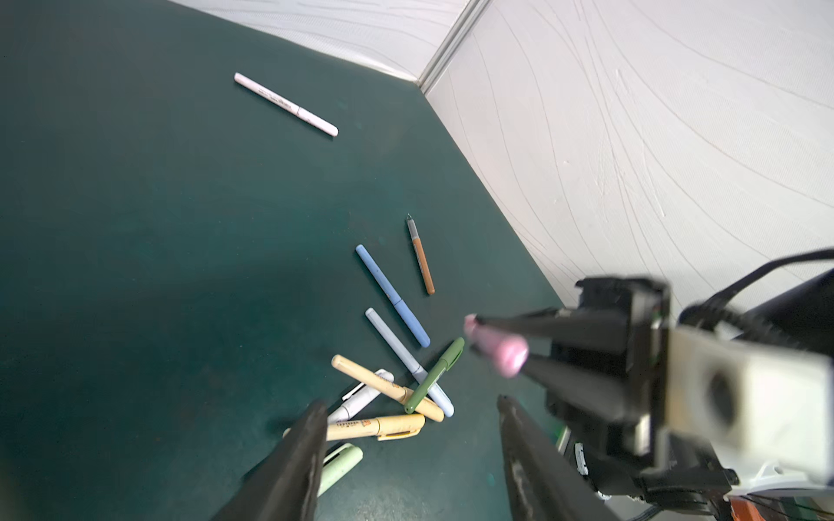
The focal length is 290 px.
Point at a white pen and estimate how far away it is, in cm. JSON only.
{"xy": [256, 87], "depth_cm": 38.1}
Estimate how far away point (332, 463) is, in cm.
22.6
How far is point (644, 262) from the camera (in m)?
0.569
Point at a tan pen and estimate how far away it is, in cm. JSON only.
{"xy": [427, 407], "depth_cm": 29.1}
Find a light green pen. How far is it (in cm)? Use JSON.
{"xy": [453, 353], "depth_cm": 35.0}
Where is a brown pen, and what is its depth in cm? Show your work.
Pixel: (409, 221)
Opposite edges: (408, 214), (432, 294)
Apparent span = √((432 - 408)² + (294 - 214)²) = 84 px
Real span ≈ 12.3 cm
Depth = focal length · real span / apparent span = 290 · 12.3 / 84 = 42.5 cm
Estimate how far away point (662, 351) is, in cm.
15.8
